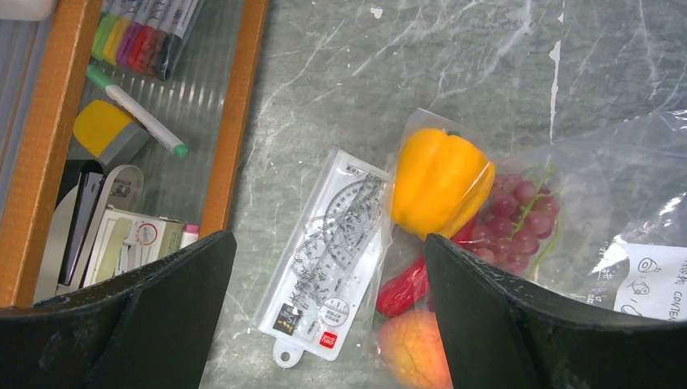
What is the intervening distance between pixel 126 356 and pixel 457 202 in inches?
8.86

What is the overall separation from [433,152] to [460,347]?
0.178m

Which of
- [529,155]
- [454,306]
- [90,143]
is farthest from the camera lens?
[529,155]

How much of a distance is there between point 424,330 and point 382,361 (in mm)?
71

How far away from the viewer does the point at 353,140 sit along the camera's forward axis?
1.088 ft

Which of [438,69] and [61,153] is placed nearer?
[61,153]

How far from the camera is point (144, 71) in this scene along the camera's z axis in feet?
1.033

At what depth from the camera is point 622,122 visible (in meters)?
0.330

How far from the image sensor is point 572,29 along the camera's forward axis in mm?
341

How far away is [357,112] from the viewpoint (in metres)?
0.335

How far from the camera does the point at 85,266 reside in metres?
0.269

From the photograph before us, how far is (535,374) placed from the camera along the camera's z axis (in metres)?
0.065

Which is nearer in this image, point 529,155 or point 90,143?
point 90,143

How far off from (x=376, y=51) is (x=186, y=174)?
214mm

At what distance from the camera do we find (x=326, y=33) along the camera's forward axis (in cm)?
34.4

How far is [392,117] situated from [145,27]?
23.9 centimetres

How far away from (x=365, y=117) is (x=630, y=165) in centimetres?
25.0

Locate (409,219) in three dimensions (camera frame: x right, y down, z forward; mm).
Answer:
(50, 19, 267)

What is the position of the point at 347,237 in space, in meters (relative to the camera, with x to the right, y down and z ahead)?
(0.004, 0.039, 0.318)

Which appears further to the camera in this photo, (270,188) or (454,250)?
(270,188)

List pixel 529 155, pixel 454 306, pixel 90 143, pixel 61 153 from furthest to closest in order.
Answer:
pixel 529 155 > pixel 90 143 > pixel 61 153 > pixel 454 306

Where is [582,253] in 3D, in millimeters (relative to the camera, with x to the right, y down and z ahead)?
(217, 53, 316)

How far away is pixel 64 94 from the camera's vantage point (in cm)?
17.2
